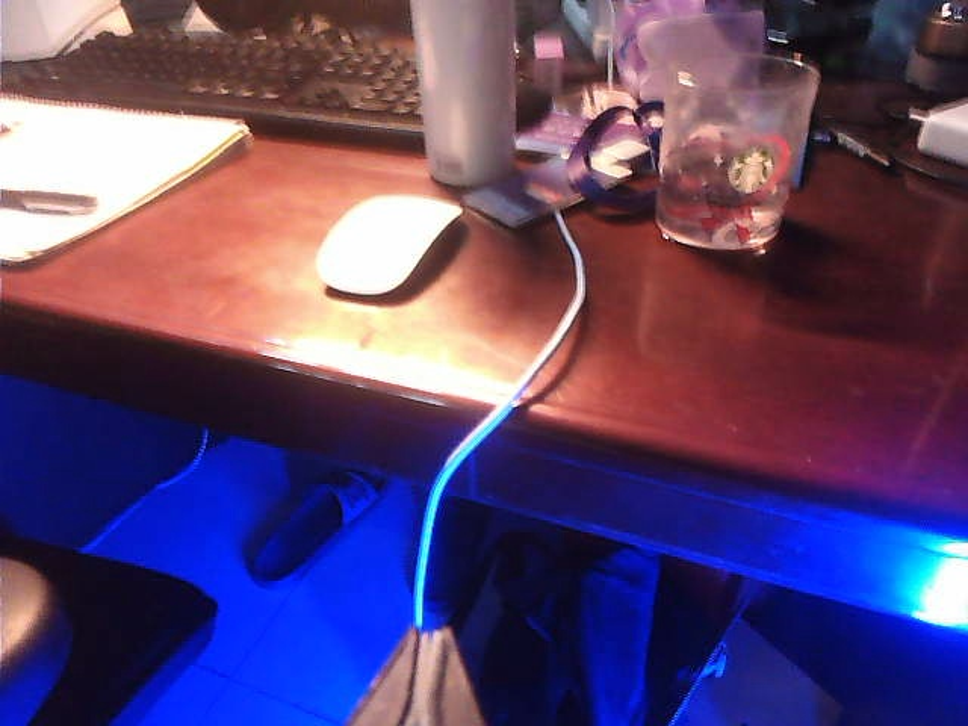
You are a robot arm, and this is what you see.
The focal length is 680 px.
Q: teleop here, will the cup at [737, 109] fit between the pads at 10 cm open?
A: yes
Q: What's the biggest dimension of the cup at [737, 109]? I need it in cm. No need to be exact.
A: 11 cm
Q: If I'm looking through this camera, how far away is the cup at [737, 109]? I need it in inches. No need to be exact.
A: 14 in
